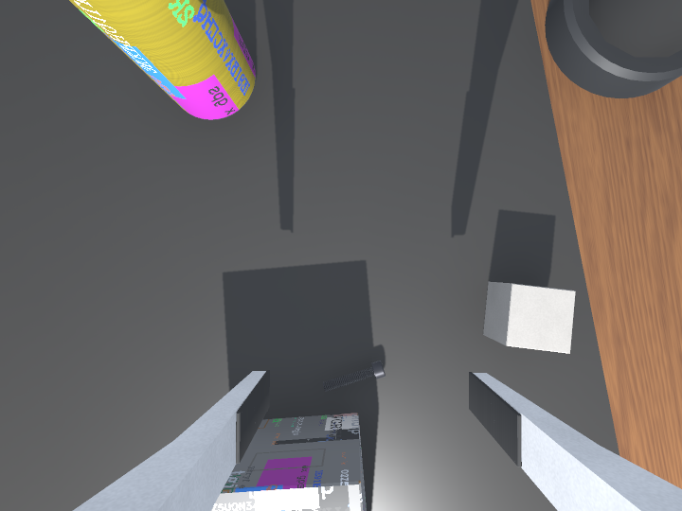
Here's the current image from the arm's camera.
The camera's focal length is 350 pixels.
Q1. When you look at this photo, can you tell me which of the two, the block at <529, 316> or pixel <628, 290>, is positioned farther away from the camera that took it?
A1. pixel <628, 290>

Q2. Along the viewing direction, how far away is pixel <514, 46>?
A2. 21.3 cm

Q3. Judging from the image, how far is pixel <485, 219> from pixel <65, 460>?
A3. 29.2 cm

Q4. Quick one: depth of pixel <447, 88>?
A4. 21.3 cm

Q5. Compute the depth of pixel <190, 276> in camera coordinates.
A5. 21.3 cm

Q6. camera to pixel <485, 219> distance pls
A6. 20.8 cm

